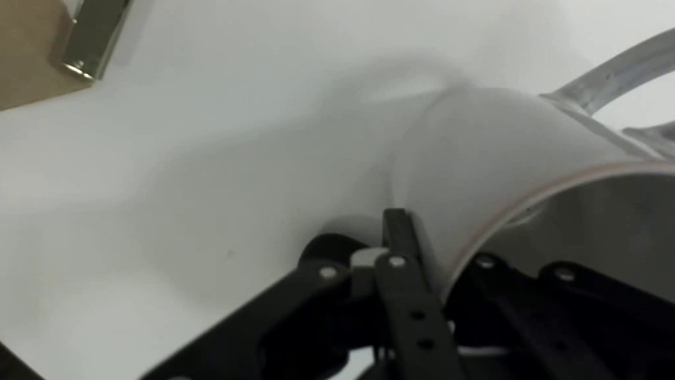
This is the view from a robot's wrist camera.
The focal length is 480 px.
* **distance camera to point 127,246 (centimetres):** 24.7
* **point 165,168 farther than point 320,377 by (centimetres):** 11.3
* **line length point 535,167 to point 165,168 (centimetres):** 17.3
* **deeper of point 167,75 and point 535,167:** point 167,75
* **direct distance point 109,115–point 141,74 (centimetres):** 2.6
* **depth at point 141,74 (centimetres):** 21.5
* **depth reading for point 109,115 (centimetres):** 22.1
* **point 167,75 / point 127,246 distance (centimetres):** 9.3
